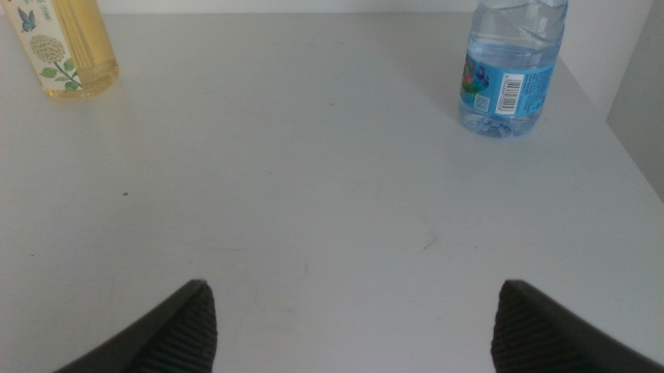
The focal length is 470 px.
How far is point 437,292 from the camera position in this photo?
0.263 m

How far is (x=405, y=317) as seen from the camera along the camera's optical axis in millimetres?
251

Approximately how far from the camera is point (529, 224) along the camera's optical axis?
0.304 m

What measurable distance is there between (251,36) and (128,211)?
29.1cm

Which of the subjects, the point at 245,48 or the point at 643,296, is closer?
the point at 643,296

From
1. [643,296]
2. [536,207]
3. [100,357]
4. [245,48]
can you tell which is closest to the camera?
[100,357]

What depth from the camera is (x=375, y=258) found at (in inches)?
11.16

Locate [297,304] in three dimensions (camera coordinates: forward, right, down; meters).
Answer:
(0.259, -0.019, 0.065)

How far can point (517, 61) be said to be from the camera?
330mm

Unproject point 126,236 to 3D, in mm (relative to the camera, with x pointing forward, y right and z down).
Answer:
(300, -131, 33)

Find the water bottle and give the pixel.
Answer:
(510, 67)

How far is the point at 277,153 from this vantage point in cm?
36.5

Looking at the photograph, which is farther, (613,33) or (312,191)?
(613,33)

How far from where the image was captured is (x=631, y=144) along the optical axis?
0.605 metres

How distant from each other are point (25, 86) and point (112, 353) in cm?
46.4

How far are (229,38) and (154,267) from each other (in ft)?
1.083

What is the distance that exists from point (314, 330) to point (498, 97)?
8.57 inches

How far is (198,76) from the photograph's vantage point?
1.522 feet
